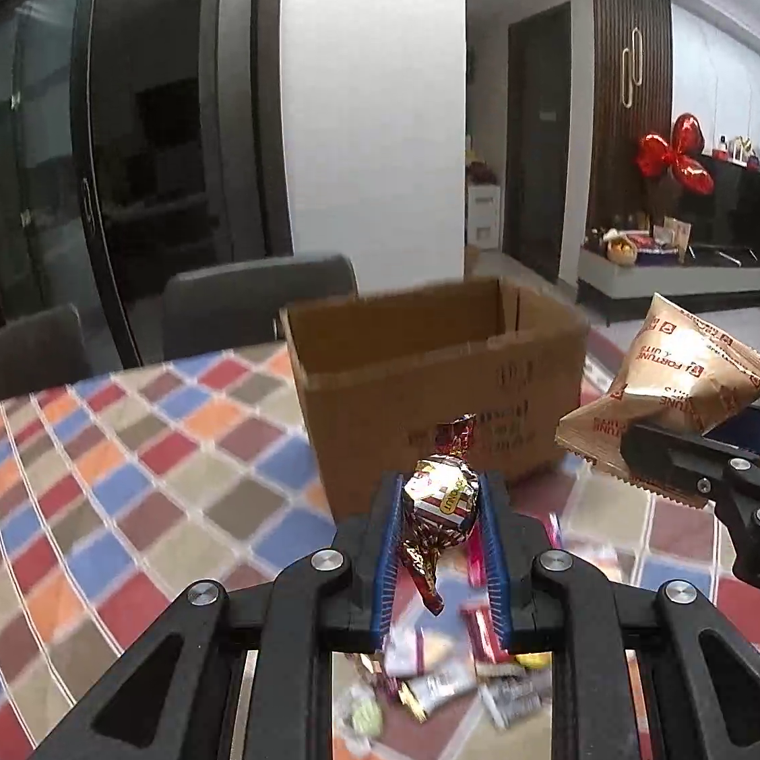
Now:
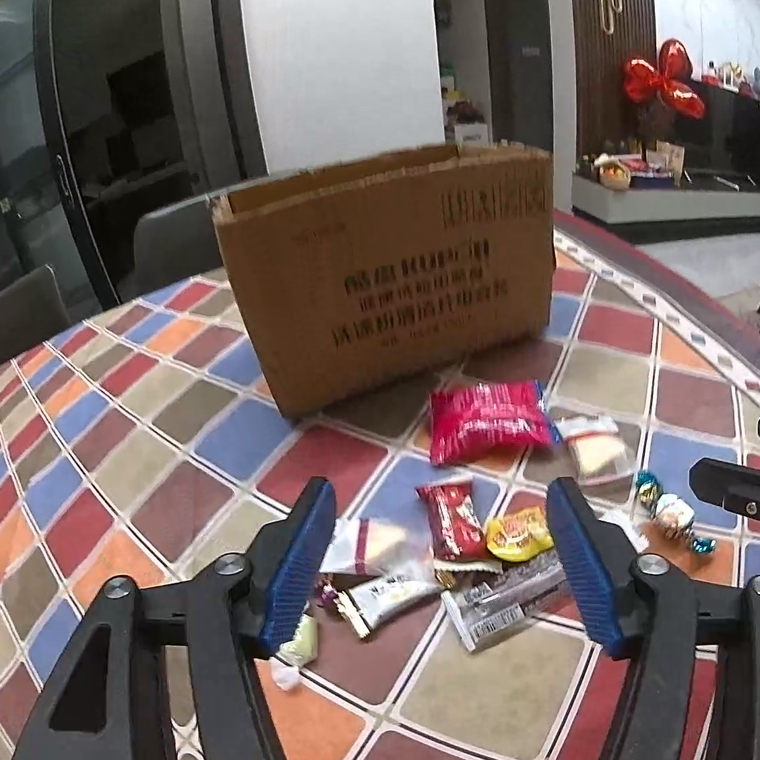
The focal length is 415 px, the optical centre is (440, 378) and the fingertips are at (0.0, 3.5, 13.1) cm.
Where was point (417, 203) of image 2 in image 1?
[475, 374]
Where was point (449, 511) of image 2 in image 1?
[487, 628]
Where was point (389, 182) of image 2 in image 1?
[454, 360]
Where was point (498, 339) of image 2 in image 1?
[523, 472]
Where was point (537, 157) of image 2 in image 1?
[576, 327]
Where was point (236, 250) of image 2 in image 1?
[316, 409]
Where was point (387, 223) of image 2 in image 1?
[448, 391]
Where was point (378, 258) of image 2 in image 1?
[437, 417]
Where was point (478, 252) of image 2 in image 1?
[518, 411]
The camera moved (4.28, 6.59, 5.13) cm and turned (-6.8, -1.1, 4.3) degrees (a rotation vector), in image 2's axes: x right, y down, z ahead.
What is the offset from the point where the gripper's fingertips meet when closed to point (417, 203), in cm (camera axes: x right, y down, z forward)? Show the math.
Same point in image 1: (475, 374)
Lens distortion: too large to triangulate
Depth ≈ 23.3 cm
Right of the camera ≈ -1.4 cm
Down from the camera ≈ -10.5 cm
From the fingertips = (right, down, depth) - fingertips = (-1.4, -10.5, 23.3) - (0.0, 3.5, 13.1) = (-1.4, -14.0, 10.2) cm
Would the fingertips close on that exact spot? no
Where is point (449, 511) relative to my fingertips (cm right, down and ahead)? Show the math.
Same point in image 1: (487, 628)
Lens distortion: too large to triangulate
Depth ≈ 20.3 cm
Right of the camera ≈ 0.4 cm
Down from the camera ≈ 6.8 cm
From the fingertips = (right, down, depth) - fingertips = (0.4, 6.8, 20.3) - (0.0, 3.5, 13.1) = (0.4, 3.3, 7.2) cm
Would the fingertips close on that exact spot? no
